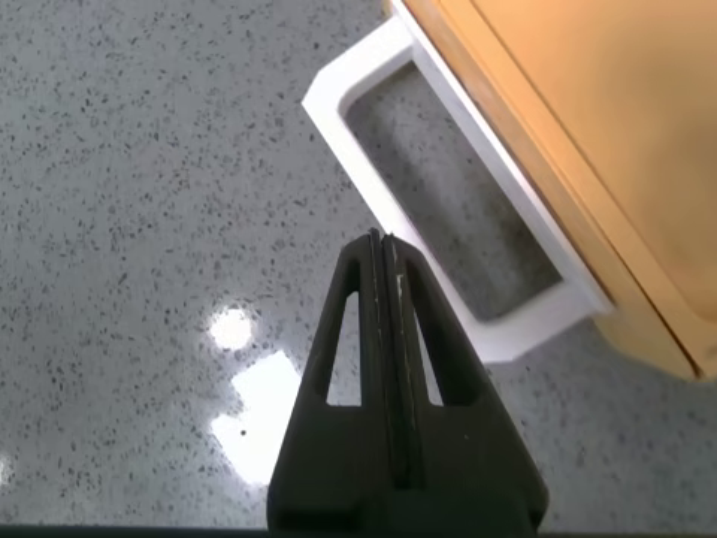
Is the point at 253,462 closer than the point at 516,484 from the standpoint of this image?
No

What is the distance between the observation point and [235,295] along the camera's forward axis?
25.5 centimetres

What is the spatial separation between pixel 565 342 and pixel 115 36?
28.9 cm

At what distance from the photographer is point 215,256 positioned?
257 millimetres

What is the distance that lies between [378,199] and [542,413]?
131 millimetres

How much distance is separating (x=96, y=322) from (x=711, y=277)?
0.925 feet

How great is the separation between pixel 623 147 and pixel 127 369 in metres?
0.255

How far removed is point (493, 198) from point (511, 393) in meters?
0.096

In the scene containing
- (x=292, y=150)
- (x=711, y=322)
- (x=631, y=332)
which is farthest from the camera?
(x=292, y=150)

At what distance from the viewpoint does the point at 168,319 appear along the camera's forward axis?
25.9cm

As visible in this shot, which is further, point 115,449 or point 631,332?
point 115,449

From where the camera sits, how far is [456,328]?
92 mm

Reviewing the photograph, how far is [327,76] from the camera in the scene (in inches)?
8.15

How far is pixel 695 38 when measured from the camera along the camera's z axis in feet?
0.527

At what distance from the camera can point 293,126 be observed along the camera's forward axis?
0.252 meters

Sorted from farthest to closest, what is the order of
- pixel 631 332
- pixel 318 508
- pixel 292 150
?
pixel 292 150
pixel 631 332
pixel 318 508

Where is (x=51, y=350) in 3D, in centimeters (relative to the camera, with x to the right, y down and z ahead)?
(-17.5, 4.6, 26.8)

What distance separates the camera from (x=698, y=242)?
6.25 inches

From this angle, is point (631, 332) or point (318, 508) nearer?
point (318, 508)

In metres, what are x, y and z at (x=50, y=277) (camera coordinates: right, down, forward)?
(-0.176, 0.005, 0.269)

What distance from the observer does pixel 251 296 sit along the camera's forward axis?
25.4 cm

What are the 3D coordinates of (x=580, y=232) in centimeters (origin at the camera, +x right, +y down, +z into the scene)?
(7.7, -1.3, 17.0)

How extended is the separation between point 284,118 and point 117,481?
219 mm
